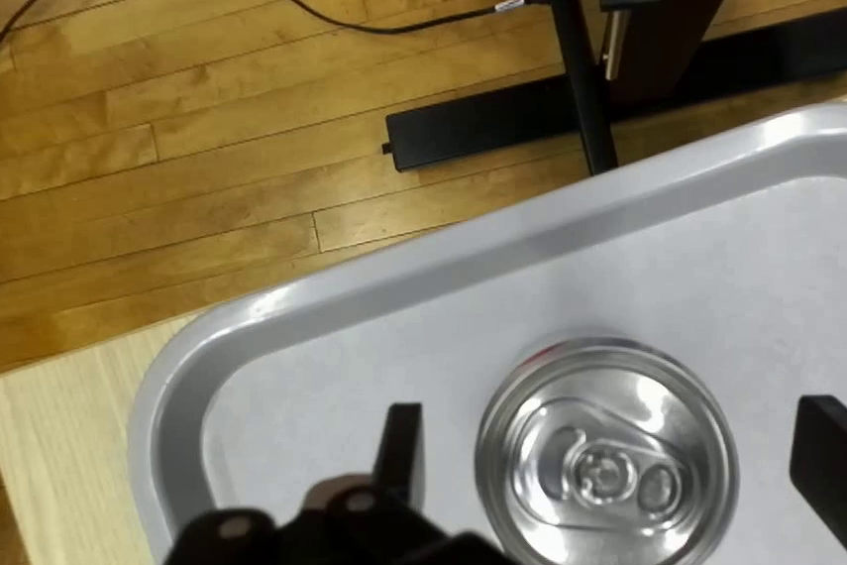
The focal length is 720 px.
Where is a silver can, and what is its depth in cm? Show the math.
Pixel: (606, 454)
Edges: (475, 469), (734, 452)
Apparent size = √((734 − 475)² + (469 − 452)²) = 260 px
Physical size ≈ 5.4 cm
Distance from the camera = focal length × physical size / apparent size = 720 × 5.4 / 260 = 15.0 cm
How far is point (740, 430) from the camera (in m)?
0.249
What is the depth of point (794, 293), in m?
0.245
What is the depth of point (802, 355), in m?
0.246
